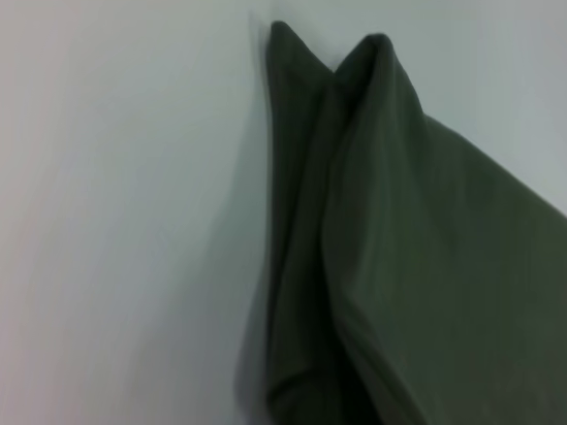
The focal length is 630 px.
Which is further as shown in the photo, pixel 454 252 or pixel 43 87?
pixel 454 252

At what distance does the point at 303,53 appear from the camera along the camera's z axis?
292 millimetres

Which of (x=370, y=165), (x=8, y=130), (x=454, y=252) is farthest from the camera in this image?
(x=454, y=252)

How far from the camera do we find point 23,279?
0.548 feet

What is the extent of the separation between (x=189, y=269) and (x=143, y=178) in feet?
0.111

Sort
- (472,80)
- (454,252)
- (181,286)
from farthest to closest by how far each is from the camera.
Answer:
1. (472,80)
2. (454,252)
3. (181,286)

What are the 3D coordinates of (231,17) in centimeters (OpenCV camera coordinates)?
(-2.2, -8.5, 27.3)

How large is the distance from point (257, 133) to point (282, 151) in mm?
13

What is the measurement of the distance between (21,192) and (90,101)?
43 mm

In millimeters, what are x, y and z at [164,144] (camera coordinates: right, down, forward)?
(-42, -24, 219)

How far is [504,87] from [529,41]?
0.417ft

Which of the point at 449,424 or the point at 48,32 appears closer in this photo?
the point at 48,32

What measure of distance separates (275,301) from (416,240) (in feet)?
0.349

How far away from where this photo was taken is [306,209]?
0.248 meters

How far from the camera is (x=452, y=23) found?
46.8 centimetres

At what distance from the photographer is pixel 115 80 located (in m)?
0.213

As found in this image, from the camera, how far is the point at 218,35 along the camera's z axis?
0.861 ft

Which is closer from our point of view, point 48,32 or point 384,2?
point 48,32

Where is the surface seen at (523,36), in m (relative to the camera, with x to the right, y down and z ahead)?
(0.221, -0.163, 0.589)

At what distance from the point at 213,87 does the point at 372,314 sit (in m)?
0.111

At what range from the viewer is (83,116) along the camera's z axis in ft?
0.652

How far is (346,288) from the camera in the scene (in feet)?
0.753

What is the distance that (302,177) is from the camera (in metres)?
0.259
